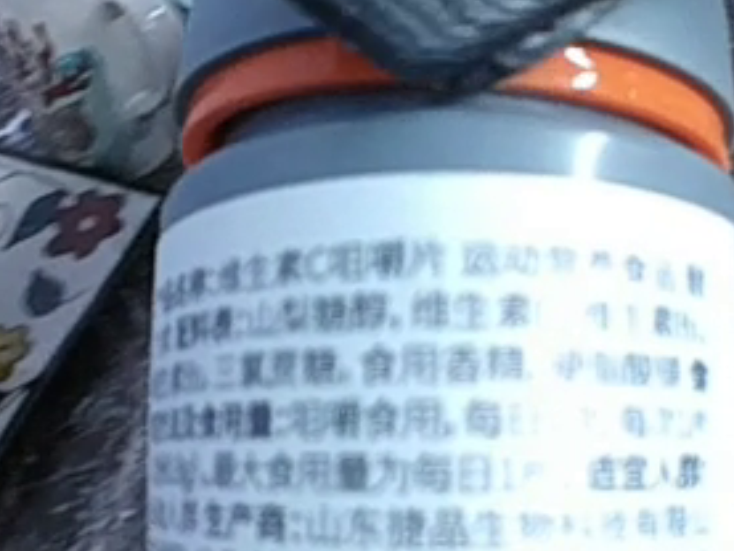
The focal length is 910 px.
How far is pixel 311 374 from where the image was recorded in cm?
6.1

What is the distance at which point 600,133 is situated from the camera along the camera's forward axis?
0.062m

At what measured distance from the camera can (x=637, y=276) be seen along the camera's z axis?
2.40 inches

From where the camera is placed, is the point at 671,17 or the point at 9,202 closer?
the point at 671,17

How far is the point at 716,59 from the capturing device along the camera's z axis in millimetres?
69

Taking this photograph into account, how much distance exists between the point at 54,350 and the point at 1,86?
23.6cm

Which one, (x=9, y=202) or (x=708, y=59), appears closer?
(x=708, y=59)

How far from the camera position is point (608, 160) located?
2.43 inches

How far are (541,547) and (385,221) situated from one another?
0.93 inches

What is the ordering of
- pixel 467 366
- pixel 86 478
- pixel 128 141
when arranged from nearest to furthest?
pixel 467 366
pixel 86 478
pixel 128 141

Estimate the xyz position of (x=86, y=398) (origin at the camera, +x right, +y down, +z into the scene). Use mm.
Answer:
(-121, 52, 378)

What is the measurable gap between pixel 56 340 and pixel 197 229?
0.339m

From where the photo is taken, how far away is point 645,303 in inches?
2.39

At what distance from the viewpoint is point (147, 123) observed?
439 millimetres

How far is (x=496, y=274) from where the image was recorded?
0.192ft

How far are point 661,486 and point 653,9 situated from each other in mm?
35

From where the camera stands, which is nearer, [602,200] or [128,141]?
[602,200]

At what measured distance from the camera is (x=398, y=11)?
0.056 metres

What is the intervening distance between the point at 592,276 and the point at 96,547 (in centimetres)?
31.6

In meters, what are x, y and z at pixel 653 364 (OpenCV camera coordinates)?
(0.020, 0.006, 0.060)

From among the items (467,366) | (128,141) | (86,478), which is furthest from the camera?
(128,141)

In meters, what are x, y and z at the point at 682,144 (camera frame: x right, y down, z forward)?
(0.025, -0.010, 0.068)
